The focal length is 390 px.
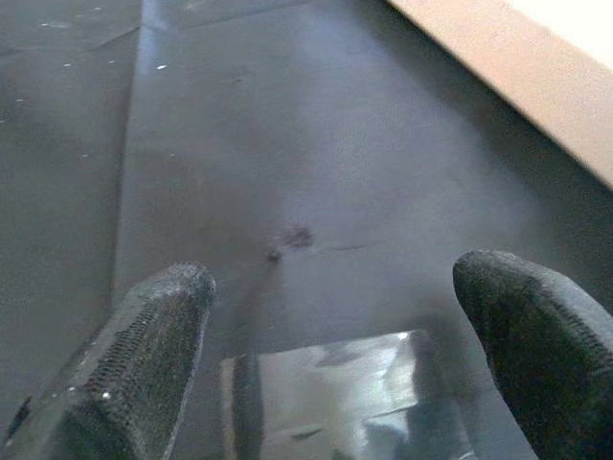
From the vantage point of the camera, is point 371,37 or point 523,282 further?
point 371,37

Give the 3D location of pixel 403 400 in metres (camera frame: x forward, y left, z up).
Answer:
(0.098, -0.024, -0.043)

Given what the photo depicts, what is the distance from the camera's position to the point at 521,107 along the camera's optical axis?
14.7cm

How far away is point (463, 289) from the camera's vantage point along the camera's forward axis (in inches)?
3.71

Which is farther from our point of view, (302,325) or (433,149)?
(433,149)

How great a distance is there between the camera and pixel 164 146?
164mm

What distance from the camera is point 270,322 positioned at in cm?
11.3

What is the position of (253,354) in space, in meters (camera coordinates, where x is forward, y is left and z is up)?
(0.107, 0.016, -0.035)

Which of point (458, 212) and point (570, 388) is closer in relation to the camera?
point (570, 388)

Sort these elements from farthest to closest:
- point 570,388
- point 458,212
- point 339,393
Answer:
point 458,212
point 339,393
point 570,388

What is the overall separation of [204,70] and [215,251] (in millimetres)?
110

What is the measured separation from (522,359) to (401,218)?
65mm

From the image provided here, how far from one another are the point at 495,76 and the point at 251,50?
0.389ft

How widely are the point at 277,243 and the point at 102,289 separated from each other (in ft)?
0.191

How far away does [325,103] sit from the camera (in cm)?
17.2

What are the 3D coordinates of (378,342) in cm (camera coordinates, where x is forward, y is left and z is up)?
(10.8, -1.9, -3.2)

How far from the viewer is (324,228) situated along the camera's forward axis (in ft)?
0.433

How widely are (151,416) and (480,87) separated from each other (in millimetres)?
172

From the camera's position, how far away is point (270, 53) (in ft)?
0.651

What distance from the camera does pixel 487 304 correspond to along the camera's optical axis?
3.40 inches

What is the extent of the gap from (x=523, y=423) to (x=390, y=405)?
0.105 feet

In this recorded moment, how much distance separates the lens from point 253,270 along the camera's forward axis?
0.406ft

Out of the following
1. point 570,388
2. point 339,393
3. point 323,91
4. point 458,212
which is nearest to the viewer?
point 570,388
